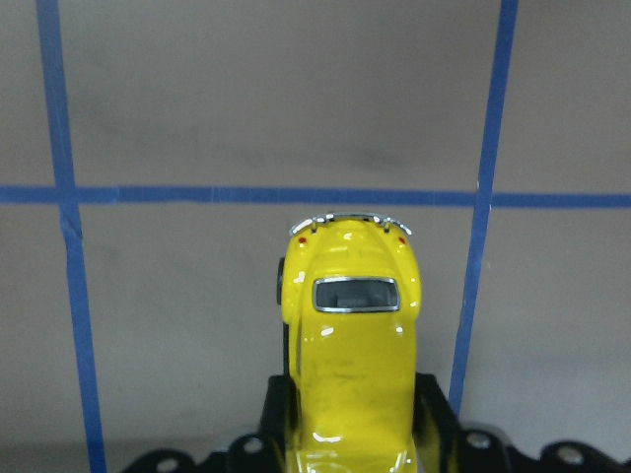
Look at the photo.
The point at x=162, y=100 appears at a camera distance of 24.2 centimeters.
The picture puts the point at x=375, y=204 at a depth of 27.3 centimeters.
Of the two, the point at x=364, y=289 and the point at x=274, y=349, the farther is the point at x=274, y=349.
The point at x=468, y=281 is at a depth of 29.5 centimeters.
